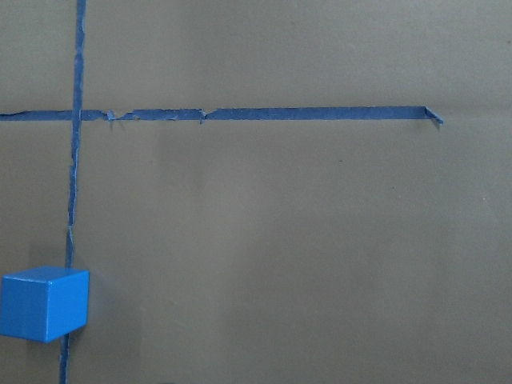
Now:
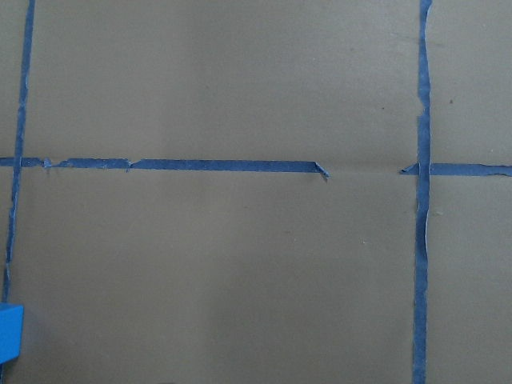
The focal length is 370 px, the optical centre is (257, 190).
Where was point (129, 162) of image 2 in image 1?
[203, 113]
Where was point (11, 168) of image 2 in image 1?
[70, 122]
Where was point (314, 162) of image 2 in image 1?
[423, 107]
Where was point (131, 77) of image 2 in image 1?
[203, 15]
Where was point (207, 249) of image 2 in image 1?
[295, 208]
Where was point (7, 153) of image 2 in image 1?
[65, 105]
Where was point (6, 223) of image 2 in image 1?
[67, 182]
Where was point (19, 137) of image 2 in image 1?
[77, 87]
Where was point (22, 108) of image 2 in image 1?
[78, 55]
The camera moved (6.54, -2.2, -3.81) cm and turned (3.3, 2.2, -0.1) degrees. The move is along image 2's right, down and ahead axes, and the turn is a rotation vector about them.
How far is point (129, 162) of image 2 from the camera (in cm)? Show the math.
Same point in image 1: (203, 113)
Lens distortion: small
Corrected for the turn = (203, 113) rotated by (-3.3, -2.2, 0.1) degrees = (189, 134)
Disparity in x = 189 - 129 = 60 px
Pixels from centre = 189 - 257 = -68 px
Depth = (focal length * move right - pixels from centre * move ahead) / disparity = (370 * 6.54 - (-68) * (-3.81)) / 60 = (2419.8 - 259.08) / 60 = 2160.72 / 60 = 36.0 cm
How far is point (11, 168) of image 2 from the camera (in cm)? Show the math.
Same point in image 1: (70, 122)
Lens distortion: small
Corrected for the turn = (70, 122) rotated by (-3.3, -2.2, 0.1) degrees = (54, 142)
Disparity in x = 54 - 11 = 43 px
Pixels from centre = 54 - 257 = -203 px
Depth = (focal length * move right - pixels from centre * move ahead) / disparity = (370 * 6.54 - (-203) * (-3.81)) / 43 = (2419.8 - 773.43) / 43 = 1646.37 / 43 = 38.3 cm
